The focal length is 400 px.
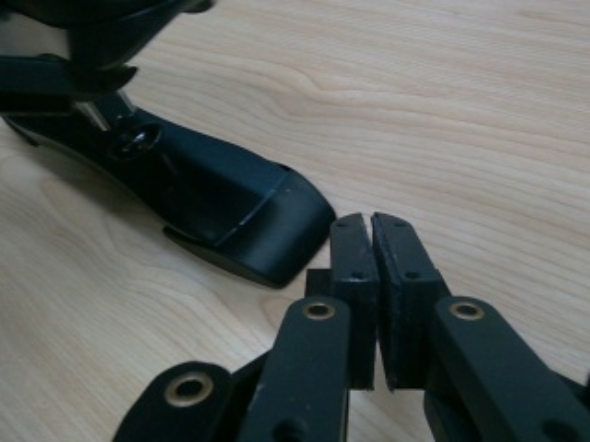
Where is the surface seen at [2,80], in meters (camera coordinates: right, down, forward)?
(-0.074, -0.036, 0.109)

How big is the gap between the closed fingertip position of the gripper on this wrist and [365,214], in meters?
0.052

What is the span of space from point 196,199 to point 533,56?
18.4 centimetres

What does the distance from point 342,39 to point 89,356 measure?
21.6 centimetres

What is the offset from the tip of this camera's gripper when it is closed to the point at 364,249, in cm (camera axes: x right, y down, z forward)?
(-0.5, 0.0, -2.8)

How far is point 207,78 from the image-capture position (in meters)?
0.255

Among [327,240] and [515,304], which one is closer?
[515,304]

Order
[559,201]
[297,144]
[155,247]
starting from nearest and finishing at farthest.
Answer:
[559,201] < [155,247] < [297,144]

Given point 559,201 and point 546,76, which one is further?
point 546,76

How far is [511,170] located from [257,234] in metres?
0.106

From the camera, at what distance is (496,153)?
0.163m

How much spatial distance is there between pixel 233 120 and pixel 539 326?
17.4cm

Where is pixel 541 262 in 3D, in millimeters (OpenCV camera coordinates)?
(84, 14, 130)

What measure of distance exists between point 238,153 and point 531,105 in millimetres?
136

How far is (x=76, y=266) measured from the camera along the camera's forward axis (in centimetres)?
18.2

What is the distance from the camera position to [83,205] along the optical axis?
20.6 centimetres

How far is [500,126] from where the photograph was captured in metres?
0.172

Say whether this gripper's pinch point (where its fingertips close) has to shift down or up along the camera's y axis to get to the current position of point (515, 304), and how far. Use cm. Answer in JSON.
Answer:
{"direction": "down", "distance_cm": 2.1}

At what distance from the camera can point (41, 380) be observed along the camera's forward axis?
151mm

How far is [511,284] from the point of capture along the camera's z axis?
128 millimetres

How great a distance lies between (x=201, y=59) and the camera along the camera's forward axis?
10.72 inches

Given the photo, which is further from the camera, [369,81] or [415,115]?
[369,81]

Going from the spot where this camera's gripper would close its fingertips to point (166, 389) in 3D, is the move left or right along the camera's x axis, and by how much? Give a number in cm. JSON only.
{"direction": "left", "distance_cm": 3.7}

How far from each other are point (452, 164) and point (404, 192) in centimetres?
2.5

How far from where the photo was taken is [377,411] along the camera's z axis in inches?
4.55

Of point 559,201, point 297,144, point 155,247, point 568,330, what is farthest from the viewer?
point 297,144

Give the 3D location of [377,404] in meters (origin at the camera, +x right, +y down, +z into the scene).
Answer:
(0.024, 0.054, 0.117)
